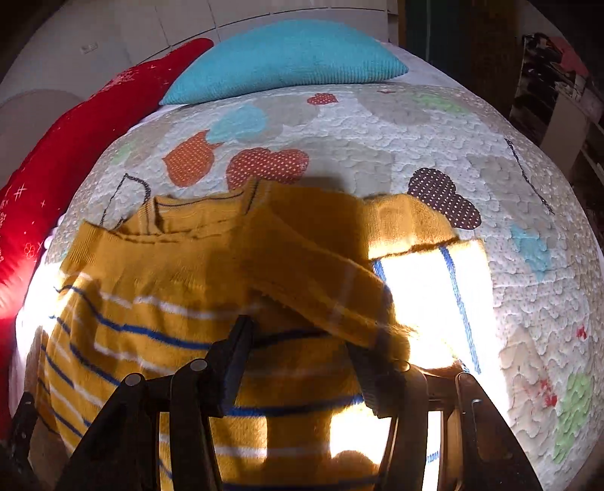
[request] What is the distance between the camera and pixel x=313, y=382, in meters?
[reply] About 0.10 m.
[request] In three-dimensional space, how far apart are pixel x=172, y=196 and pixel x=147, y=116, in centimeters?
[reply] About 49 cm.
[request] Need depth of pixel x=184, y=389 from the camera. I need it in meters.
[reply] About 0.06 m.
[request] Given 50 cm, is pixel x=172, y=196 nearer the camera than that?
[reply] Yes.
